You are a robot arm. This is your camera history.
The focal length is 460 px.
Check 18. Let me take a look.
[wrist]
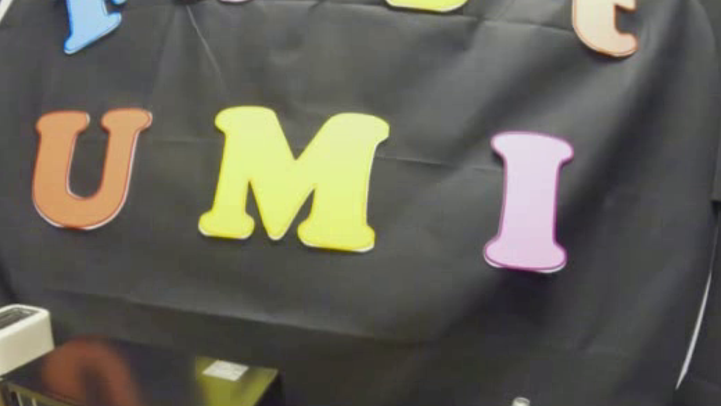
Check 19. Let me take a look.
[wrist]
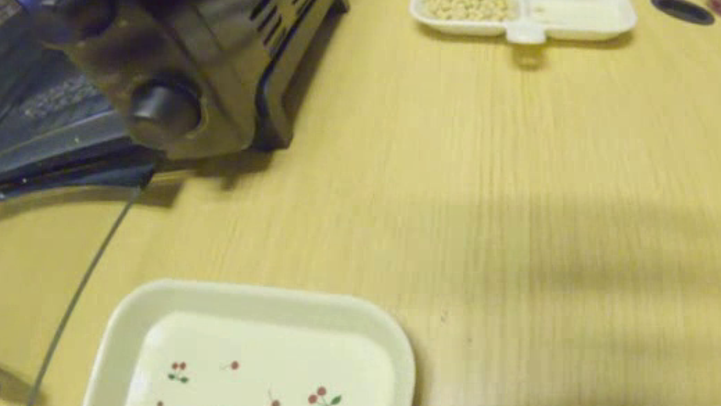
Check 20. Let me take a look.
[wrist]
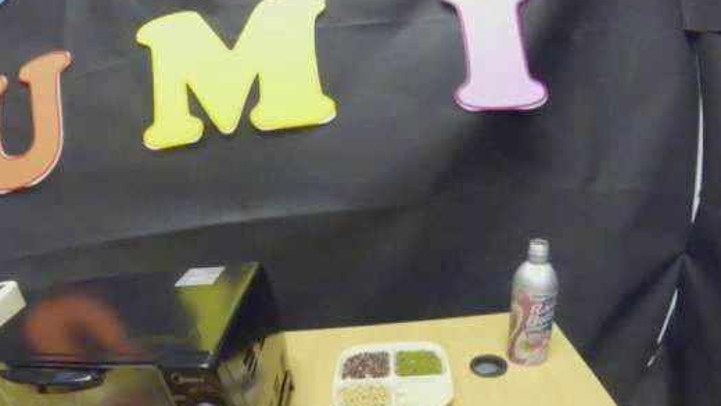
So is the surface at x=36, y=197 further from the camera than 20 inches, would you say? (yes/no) yes
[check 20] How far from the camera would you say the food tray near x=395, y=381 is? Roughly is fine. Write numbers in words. twenty-one inches
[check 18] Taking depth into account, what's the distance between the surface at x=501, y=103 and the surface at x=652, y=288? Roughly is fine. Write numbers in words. twenty inches
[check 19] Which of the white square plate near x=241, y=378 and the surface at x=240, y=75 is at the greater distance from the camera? the surface at x=240, y=75
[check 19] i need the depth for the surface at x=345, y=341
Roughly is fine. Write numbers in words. six inches
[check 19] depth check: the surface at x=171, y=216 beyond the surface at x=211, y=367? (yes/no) yes
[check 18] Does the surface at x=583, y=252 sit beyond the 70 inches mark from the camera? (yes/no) no
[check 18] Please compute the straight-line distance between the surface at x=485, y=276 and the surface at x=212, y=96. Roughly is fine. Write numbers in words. twenty-seven inches
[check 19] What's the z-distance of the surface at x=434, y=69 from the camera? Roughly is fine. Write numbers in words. ten inches
